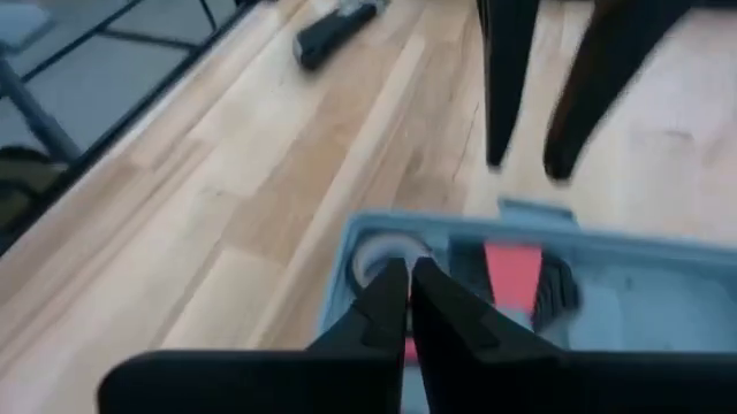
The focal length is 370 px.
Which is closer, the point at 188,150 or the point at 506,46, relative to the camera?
the point at 506,46

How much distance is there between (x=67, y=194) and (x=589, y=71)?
322mm

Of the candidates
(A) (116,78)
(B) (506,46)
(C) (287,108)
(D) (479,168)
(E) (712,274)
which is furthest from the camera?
(A) (116,78)

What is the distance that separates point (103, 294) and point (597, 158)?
0.32 metres

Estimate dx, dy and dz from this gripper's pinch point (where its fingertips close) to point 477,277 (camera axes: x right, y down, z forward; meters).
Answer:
(0.043, 0.016, 0.077)

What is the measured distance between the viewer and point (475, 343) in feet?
0.20

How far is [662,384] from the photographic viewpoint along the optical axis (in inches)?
1.40

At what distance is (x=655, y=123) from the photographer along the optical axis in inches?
10.32

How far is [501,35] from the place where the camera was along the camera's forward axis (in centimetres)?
10.2

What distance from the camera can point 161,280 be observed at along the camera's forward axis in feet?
0.72

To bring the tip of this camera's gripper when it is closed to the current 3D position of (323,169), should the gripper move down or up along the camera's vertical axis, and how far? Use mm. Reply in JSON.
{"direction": "up", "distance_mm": 46}

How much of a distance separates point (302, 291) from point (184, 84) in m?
0.24

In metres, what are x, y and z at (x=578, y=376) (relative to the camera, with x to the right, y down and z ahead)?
(0.020, 0.016, 0.035)

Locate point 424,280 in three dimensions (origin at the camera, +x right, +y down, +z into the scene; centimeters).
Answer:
(1.3, 1.7, 8.9)

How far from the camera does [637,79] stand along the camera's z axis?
291mm

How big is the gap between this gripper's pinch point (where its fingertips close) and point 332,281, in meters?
0.09

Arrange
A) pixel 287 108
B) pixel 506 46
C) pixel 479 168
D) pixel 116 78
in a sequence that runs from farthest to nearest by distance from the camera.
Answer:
pixel 116 78, pixel 287 108, pixel 479 168, pixel 506 46

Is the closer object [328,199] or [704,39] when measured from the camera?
[328,199]

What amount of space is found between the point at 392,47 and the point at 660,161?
0.23m

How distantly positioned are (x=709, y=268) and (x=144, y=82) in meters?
1.79

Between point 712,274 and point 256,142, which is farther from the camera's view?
point 256,142

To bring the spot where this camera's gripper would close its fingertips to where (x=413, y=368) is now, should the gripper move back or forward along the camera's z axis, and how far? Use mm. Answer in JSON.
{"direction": "forward", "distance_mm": 57}

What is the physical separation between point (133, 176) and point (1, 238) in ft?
0.28

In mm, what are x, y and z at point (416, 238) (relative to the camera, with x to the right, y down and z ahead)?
(25, 16, 202)

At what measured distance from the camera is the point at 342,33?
335 mm

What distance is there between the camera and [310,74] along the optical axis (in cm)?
32.6

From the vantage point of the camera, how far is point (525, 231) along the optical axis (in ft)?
0.63
